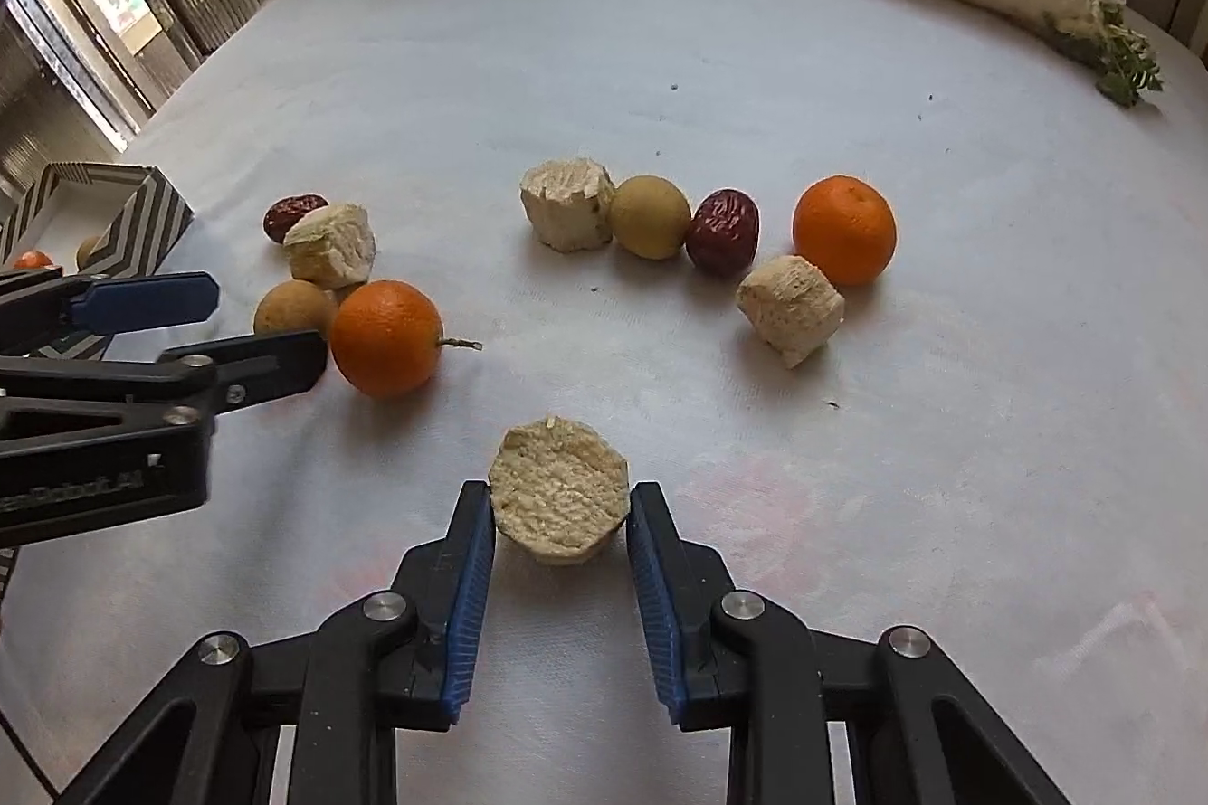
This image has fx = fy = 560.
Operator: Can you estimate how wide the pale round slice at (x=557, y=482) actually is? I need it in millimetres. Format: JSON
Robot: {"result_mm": 31}
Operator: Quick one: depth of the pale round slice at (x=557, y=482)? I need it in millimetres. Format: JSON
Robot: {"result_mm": 116}
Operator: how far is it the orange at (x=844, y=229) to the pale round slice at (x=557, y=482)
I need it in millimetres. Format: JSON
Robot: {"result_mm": 101}
